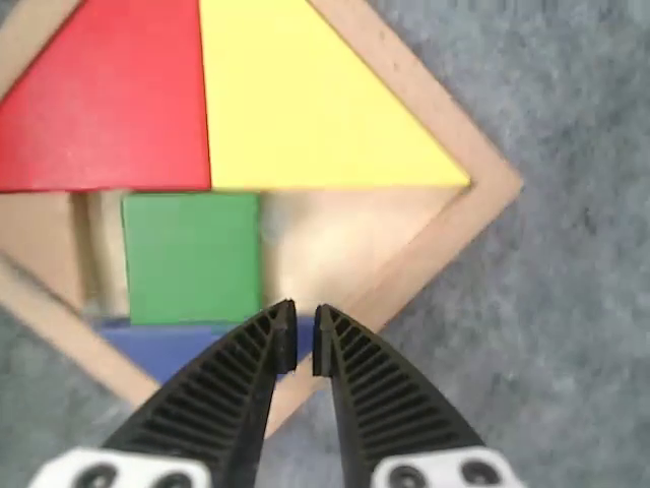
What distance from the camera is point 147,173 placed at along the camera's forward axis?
0.119 m

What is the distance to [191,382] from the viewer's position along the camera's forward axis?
9.0cm

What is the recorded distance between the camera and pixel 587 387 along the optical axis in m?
0.147

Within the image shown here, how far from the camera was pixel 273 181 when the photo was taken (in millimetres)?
123

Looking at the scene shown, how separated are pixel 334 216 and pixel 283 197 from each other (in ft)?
0.050

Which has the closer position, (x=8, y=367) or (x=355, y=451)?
(x=355, y=451)

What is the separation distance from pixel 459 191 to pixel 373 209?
0.025 meters

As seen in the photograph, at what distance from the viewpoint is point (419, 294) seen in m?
0.139

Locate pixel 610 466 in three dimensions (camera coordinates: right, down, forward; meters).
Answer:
(0.093, 0.075, 0.154)

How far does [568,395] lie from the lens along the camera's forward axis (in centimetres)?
14.8

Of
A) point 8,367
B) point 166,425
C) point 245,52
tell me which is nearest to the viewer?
point 166,425

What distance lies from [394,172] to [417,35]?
3.7 centimetres

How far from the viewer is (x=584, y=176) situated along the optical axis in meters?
0.134

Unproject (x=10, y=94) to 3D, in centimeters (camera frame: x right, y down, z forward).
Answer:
(-8.2, -3.8, 11.4)

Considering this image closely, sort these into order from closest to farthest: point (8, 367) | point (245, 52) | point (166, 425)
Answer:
point (166, 425), point (245, 52), point (8, 367)

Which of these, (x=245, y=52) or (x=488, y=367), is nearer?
(x=245, y=52)

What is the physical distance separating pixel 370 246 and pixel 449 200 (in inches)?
1.03

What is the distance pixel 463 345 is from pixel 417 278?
0.029 m

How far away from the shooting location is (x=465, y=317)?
0.141m

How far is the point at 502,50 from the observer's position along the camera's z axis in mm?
125

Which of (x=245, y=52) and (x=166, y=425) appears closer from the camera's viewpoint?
(x=166, y=425)

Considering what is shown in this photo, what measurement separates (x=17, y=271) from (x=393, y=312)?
104 mm

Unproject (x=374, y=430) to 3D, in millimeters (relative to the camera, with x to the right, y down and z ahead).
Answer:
(7, 34, 84)
